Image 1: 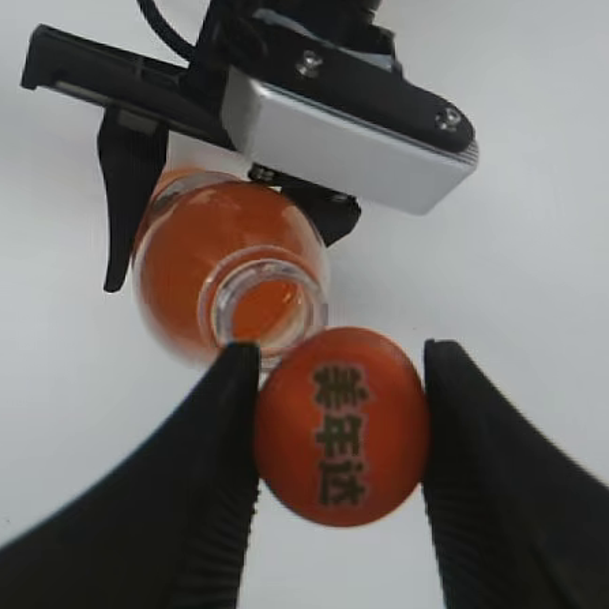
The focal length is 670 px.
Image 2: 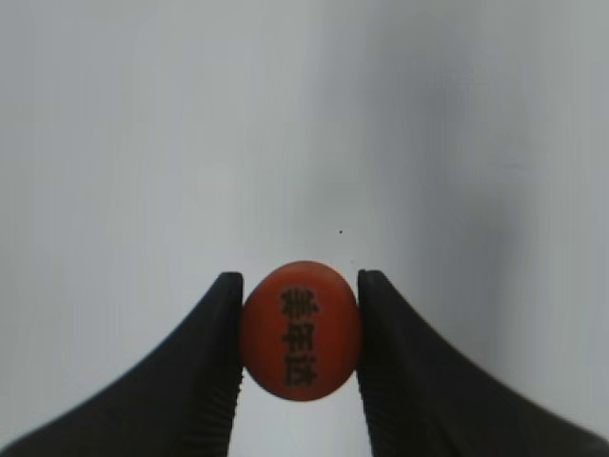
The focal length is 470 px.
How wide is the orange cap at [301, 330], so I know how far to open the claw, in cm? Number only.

2.6

